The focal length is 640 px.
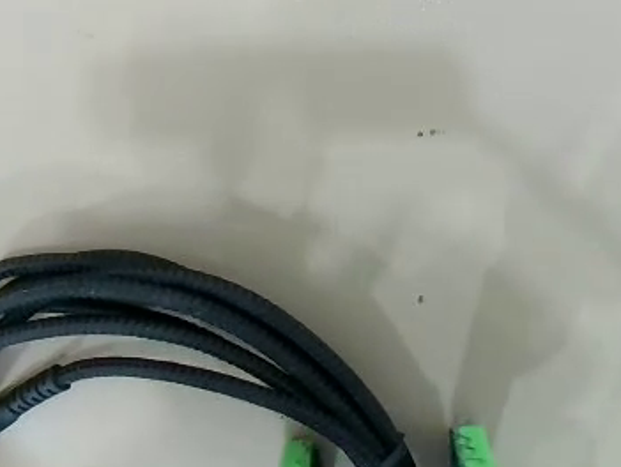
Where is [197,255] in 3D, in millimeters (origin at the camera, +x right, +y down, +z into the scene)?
(-26, 5, 143)

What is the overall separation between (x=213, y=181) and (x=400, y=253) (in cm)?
4.4

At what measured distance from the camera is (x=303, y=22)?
129 mm

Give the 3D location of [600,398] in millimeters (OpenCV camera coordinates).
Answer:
(74, 42, 149)

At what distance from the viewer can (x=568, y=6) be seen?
0.408 ft

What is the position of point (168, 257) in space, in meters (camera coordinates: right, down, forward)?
(-0.032, 0.005, 0.144)

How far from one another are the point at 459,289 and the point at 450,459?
4.6 centimetres

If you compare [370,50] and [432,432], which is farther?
[432,432]

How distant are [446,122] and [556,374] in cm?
6.8

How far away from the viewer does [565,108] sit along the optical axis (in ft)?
0.43

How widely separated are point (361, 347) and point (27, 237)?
84 millimetres

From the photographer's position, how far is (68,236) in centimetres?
14.3

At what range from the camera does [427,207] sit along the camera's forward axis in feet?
0.45

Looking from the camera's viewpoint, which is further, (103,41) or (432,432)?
(432,432)

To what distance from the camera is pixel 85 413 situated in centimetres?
15.6

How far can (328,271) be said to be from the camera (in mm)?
143

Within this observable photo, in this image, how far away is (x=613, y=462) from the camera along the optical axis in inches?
6.07

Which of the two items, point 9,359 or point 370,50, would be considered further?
point 9,359

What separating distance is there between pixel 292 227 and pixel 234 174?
1.7 centimetres

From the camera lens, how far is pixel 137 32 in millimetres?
131

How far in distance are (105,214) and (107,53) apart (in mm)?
36
